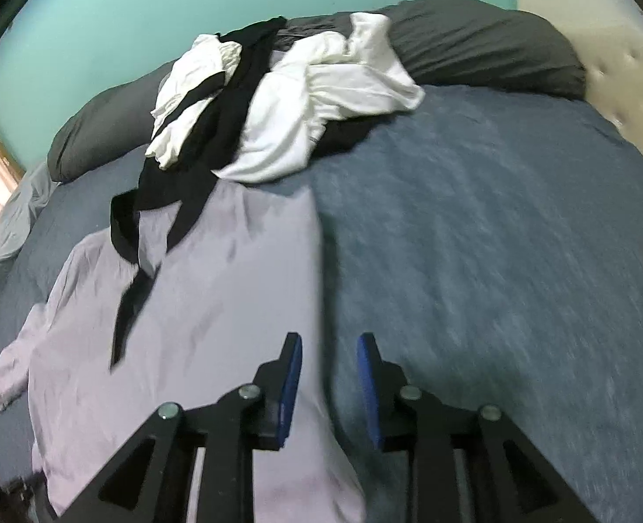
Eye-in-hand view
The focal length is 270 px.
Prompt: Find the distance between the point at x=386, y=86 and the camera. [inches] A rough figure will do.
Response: 15 in

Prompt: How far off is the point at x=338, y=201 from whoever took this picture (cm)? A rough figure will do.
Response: 30 cm

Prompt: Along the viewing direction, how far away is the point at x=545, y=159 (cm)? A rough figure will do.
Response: 29 cm

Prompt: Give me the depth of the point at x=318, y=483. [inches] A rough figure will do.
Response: 5 in

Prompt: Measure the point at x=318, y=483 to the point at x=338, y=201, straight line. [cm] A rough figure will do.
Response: 27 cm

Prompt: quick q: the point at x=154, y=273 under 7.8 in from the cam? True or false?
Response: False

